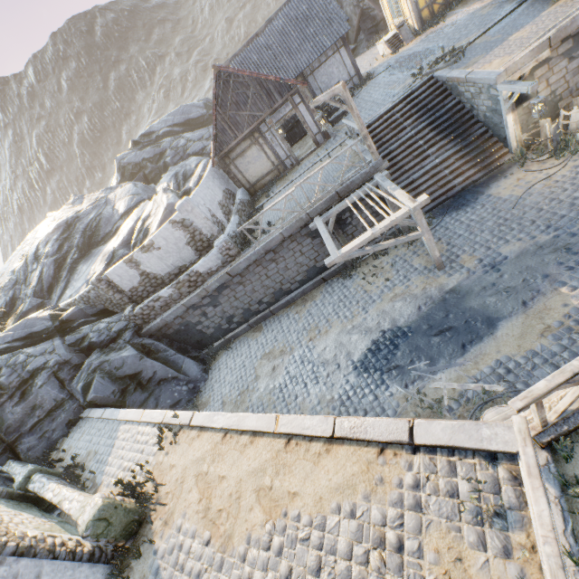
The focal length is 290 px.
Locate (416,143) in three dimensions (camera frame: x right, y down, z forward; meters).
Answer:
(5.81, -6.68, 13.24)

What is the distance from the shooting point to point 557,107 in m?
10.8

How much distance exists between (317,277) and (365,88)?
43.4 ft

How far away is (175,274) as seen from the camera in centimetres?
1462

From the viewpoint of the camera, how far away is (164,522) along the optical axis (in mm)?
6641

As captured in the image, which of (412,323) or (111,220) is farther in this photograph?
(111,220)

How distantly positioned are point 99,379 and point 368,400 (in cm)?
1145

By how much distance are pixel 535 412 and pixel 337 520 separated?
3315mm

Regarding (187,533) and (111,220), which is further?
(111,220)

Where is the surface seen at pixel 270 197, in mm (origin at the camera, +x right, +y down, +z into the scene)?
(-1018, -5040, 15891)

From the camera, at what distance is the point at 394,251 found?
1241 centimetres

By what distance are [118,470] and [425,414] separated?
9.22 metres

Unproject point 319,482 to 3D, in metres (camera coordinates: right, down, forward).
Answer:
(0.54, 3.43, 5.15)

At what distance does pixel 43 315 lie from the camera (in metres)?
14.9

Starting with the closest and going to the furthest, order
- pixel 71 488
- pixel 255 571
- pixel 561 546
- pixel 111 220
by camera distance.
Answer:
pixel 561 546 < pixel 255 571 < pixel 71 488 < pixel 111 220

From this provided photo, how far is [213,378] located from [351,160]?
40.0 ft

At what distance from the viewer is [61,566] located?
19.2 feet

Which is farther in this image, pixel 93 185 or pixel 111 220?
pixel 93 185

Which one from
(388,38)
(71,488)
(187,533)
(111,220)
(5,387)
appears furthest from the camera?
(111,220)

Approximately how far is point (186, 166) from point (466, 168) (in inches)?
889

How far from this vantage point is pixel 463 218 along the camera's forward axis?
11297 mm

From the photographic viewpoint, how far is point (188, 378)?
1459 cm

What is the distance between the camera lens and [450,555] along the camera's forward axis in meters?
3.66
